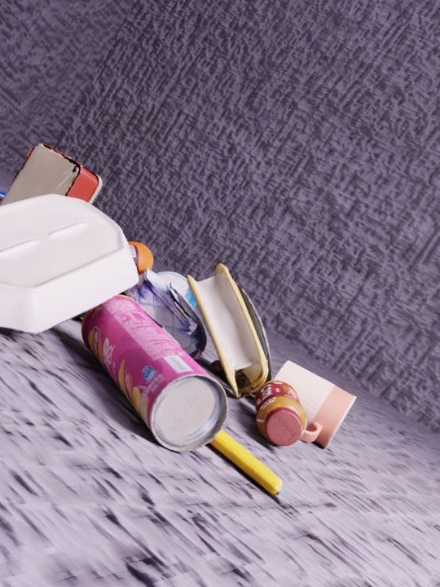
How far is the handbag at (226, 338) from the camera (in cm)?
103.2
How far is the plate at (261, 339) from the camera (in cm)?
110.6
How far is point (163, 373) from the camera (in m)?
0.660
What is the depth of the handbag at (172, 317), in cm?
111.3
